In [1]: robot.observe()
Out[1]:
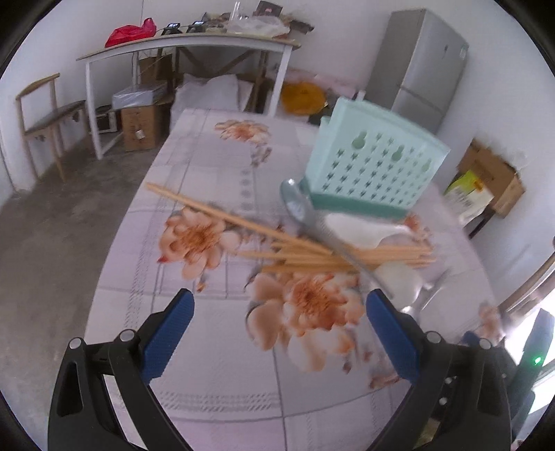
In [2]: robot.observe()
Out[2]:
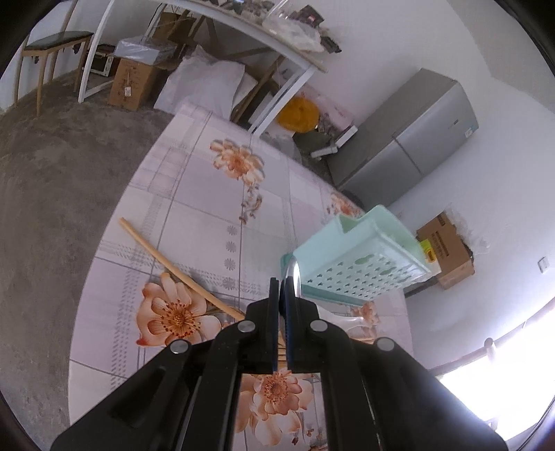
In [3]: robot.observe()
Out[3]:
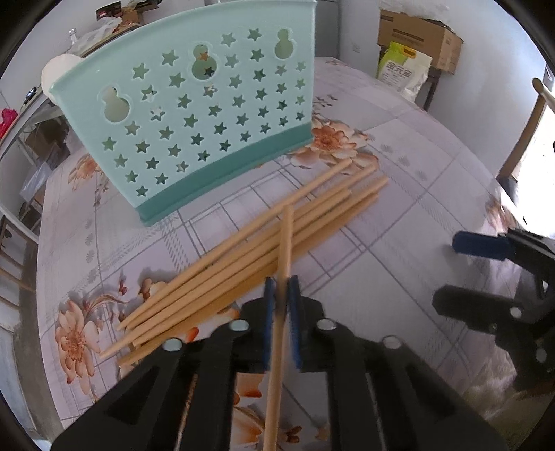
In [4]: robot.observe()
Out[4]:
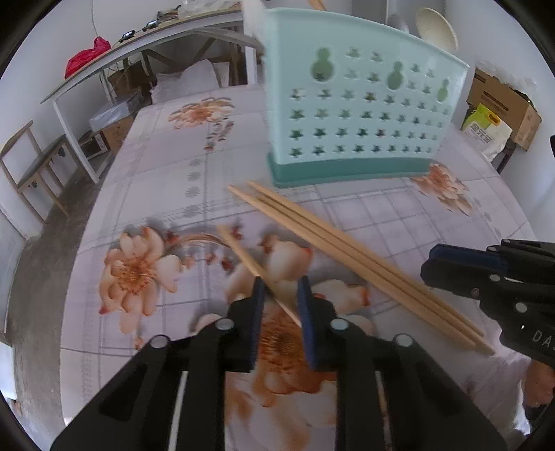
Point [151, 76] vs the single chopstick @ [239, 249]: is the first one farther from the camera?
yes
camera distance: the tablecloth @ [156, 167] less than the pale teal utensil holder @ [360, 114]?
no
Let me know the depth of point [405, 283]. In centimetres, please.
12.2
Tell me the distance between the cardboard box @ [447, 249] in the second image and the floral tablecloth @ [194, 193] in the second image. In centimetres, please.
151.4
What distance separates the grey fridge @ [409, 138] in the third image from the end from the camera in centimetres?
139.4
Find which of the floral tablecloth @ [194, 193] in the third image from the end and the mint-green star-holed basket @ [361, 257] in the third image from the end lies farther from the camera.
floral tablecloth
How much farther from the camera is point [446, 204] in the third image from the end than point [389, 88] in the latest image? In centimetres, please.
130.2
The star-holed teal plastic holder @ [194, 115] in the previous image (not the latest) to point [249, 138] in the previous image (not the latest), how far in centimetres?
5.3
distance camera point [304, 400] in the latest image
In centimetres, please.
8.8
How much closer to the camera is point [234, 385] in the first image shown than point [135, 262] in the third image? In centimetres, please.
2.4
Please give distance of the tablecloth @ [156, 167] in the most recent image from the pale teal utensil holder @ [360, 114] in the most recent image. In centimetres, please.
21.7
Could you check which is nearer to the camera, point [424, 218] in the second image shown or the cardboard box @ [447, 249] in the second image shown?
cardboard box @ [447, 249] in the second image shown
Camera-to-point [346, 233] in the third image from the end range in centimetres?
21.0
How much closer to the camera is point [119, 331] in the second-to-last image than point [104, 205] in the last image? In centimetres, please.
6.7
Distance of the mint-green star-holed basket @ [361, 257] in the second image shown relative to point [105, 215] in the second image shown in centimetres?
78.6
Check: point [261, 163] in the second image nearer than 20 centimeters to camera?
no
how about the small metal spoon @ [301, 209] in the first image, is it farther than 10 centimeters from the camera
yes
